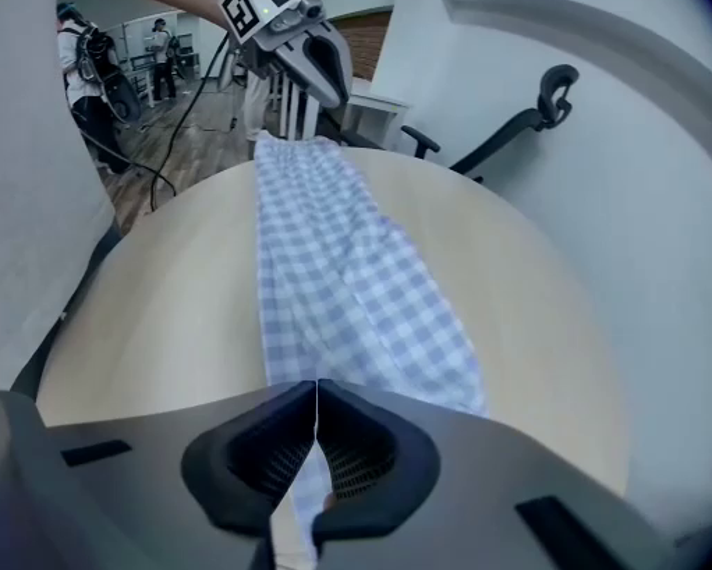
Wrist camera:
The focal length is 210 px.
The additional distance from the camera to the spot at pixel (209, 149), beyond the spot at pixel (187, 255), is 127.9 cm.
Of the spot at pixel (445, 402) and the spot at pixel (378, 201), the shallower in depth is the spot at pixel (445, 402).
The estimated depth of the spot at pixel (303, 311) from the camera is 17.4 cm.
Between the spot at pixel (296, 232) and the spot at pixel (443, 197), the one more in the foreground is the spot at pixel (296, 232).
